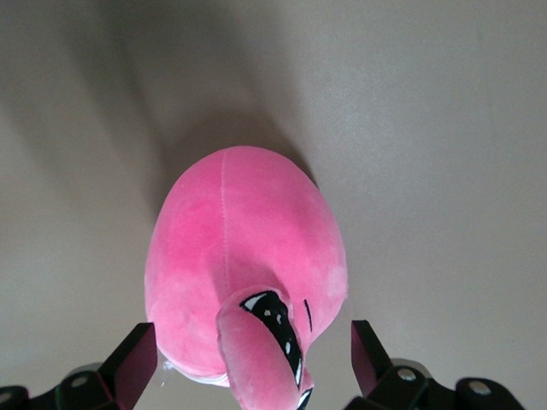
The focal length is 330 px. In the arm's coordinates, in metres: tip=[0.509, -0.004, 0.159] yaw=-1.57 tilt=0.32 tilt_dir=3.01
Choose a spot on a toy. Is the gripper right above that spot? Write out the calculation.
Toy: at (245, 278)
Where the gripper would land: (253, 326)
Gap right in the image ≈ -0.006 m
Gap up in the image ≈ 0.012 m
Image right, in the arm's axes = (cos(yaw), sin(yaw)) = (cos(-1.57), sin(-1.57)) = (0.001, -1.000)
Image up, in the arm's axes = (-sin(yaw), cos(yaw)) = (1.000, 0.001)
Move = gap right × image right + gap up × image up = -0.006 × (0.001, -1.000) + 0.012 × (1.000, 0.001) = (0.012, 0.006) m
New position = tip + move = (0.509, -0.004) + (0.012, 0.006) = (0.521, 0.002) m
Distance to move = √(0.012² + 0.006²) = 0.013 m
Lined up (within 0.02 m)? 0.013 < 0.02, so yes
